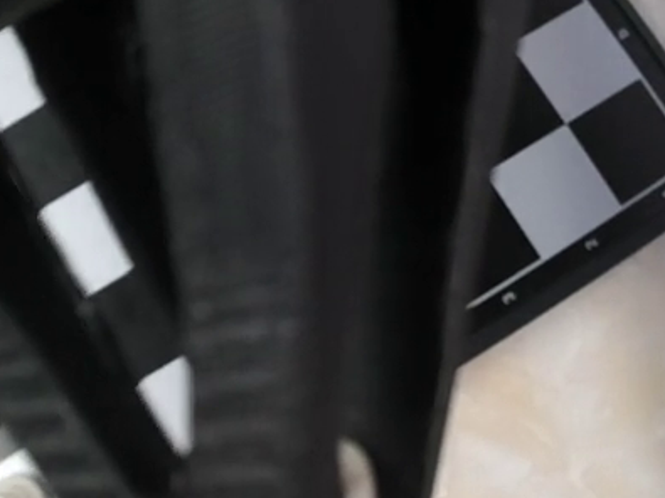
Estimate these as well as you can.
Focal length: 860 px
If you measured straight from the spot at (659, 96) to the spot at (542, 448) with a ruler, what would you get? 121 millimeters
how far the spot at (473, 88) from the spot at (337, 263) 30 millimeters
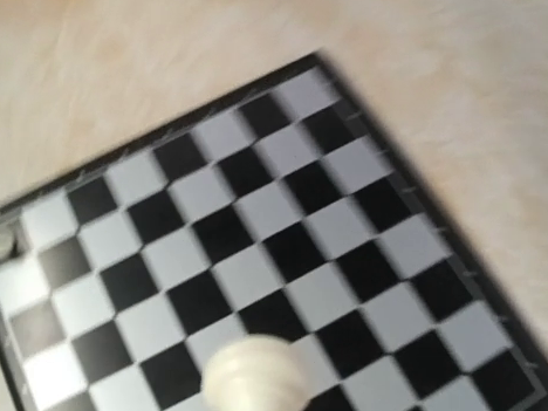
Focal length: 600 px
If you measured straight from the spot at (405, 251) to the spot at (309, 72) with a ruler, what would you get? 145 millimeters
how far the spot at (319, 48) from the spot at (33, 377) 303 millimeters
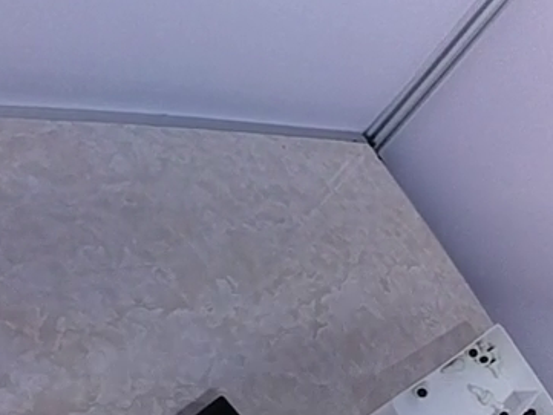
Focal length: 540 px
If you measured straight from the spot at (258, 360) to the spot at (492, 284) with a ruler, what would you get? 477 millimeters
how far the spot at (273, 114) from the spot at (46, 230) 401 millimeters
